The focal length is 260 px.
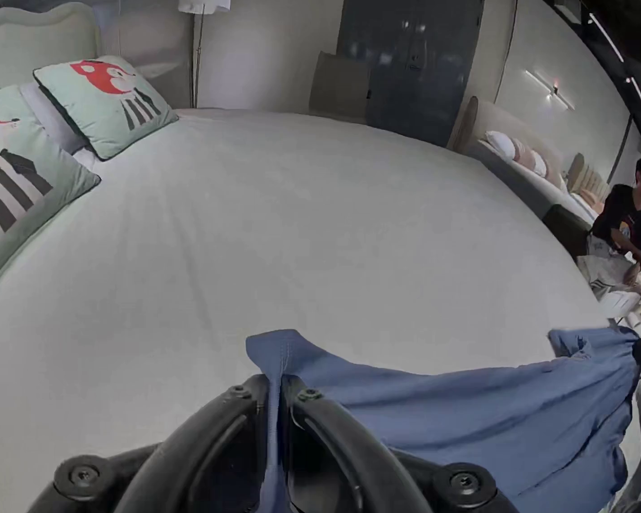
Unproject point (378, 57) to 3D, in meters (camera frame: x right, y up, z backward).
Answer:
(0.643, 1.934, -2.009)

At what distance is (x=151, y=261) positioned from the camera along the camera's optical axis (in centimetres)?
27.7

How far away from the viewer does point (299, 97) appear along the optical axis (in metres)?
2.211

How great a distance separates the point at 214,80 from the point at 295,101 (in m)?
0.840

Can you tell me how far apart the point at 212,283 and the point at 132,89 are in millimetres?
778

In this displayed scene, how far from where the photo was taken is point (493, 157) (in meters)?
2.059

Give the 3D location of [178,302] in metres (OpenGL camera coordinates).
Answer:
(-0.154, -0.050, -0.246)

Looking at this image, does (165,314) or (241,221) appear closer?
(165,314)

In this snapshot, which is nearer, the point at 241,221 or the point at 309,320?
the point at 309,320

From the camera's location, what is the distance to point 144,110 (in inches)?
23.06

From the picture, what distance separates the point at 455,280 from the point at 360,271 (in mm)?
165

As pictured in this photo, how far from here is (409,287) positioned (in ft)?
1.116

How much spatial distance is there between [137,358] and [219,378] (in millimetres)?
87

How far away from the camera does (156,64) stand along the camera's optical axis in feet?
4.070

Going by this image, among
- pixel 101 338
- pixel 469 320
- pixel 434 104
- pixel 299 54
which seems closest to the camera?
pixel 101 338

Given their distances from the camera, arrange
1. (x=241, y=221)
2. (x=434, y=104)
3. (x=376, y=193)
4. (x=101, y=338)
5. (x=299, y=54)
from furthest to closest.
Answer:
(x=434, y=104) > (x=299, y=54) > (x=376, y=193) > (x=241, y=221) > (x=101, y=338)

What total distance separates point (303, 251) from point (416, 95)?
277.1cm

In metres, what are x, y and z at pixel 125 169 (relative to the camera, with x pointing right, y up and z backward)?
(-0.436, 0.210, -0.450)

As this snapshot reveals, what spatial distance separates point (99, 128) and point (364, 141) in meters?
0.831

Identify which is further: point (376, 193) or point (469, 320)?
point (376, 193)

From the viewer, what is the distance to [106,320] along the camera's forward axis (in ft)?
0.669

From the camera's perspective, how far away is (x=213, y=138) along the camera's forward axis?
0.645 meters

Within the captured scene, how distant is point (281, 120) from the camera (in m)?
0.892
